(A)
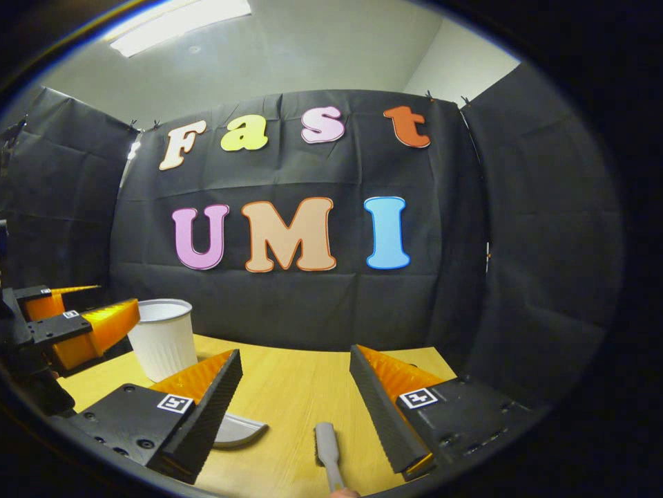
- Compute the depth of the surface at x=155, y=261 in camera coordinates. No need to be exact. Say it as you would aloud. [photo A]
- fifty-five centimetres
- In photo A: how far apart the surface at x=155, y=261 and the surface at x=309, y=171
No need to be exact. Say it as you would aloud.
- fifty-eight centimetres
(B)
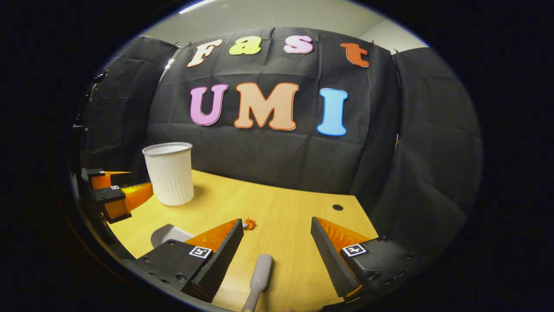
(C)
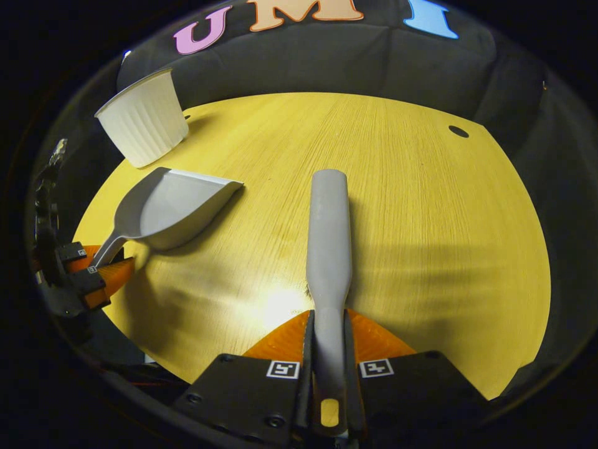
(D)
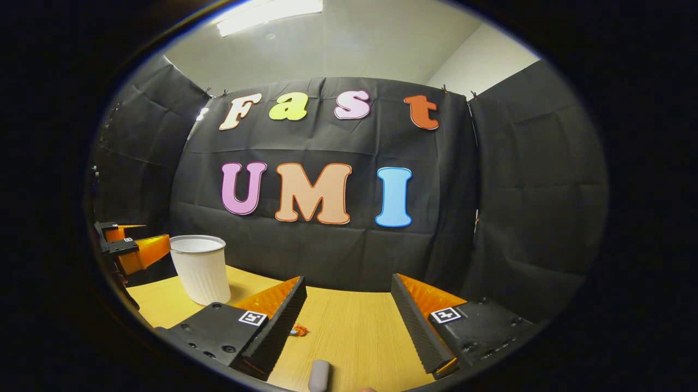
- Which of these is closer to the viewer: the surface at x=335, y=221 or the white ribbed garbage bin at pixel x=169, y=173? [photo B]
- the white ribbed garbage bin at pixel x=169, y=173
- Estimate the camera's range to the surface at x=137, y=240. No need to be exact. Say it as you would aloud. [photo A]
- fifty-four centimetres
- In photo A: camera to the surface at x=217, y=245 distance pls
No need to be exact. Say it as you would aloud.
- fifty-six centimetres
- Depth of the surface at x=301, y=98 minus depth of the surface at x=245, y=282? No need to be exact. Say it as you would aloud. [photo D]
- twenty centimetres
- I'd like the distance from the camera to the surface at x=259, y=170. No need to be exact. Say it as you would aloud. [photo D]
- eighty centimetres
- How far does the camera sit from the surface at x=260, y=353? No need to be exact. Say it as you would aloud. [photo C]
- eight centimetres
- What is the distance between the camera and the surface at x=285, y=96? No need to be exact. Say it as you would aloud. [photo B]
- sixty-nine centimetres
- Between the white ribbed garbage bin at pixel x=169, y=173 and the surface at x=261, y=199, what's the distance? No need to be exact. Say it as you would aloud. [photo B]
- forty-two centimetres
